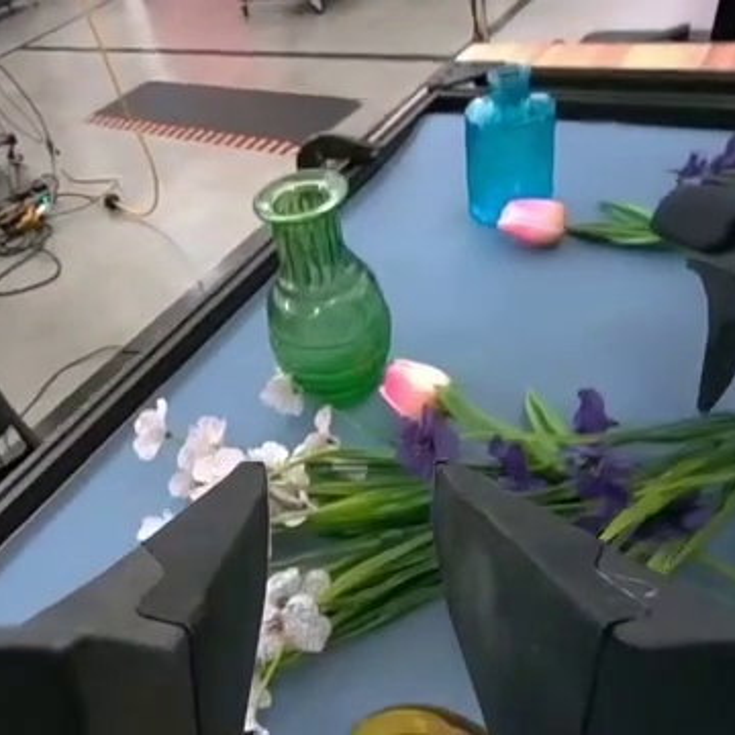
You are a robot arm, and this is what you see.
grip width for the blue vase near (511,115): 6.2 cm
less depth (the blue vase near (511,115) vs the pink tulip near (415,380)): the pink tulip
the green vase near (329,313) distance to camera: 36.4 cm
